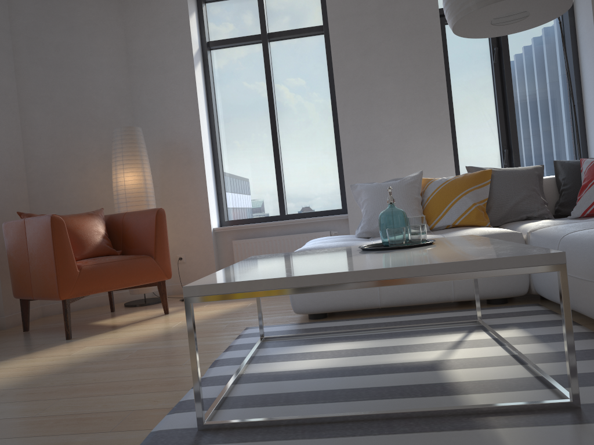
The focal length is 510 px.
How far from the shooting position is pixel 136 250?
3.84 meters

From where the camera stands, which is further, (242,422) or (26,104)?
(26,104)

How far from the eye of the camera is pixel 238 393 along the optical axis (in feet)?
6.02

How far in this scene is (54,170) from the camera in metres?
4.48

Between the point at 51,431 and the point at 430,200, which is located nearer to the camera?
the point at 51,431

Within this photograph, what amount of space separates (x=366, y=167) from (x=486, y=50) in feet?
5.70

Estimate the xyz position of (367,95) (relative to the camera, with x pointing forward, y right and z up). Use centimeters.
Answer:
(472, 65, 117)

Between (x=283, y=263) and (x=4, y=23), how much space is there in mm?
3763

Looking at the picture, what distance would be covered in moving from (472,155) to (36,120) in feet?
13.2

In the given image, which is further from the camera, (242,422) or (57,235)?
(57,235)

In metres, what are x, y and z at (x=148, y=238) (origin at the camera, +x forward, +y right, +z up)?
(3.78, -1.09, -0.12)

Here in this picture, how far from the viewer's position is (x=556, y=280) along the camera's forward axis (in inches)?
97.0

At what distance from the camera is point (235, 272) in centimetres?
180

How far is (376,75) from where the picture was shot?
15.4 ft

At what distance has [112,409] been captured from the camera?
1840 millimetres

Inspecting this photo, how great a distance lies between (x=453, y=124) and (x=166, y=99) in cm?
279

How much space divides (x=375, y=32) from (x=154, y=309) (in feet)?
10.2

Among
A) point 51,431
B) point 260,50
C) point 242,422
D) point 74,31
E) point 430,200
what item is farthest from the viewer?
point 260,50

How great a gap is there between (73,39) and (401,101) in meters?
3.02

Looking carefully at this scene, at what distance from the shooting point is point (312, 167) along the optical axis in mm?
5253

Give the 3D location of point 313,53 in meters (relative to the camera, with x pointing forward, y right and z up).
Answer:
(5.23, 0.17, 1.72)

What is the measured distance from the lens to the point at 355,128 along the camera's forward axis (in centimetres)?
474

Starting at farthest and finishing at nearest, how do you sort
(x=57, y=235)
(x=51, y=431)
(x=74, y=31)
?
(x=74, y=31)
(x=57, y=235)
(x=51, y=431)
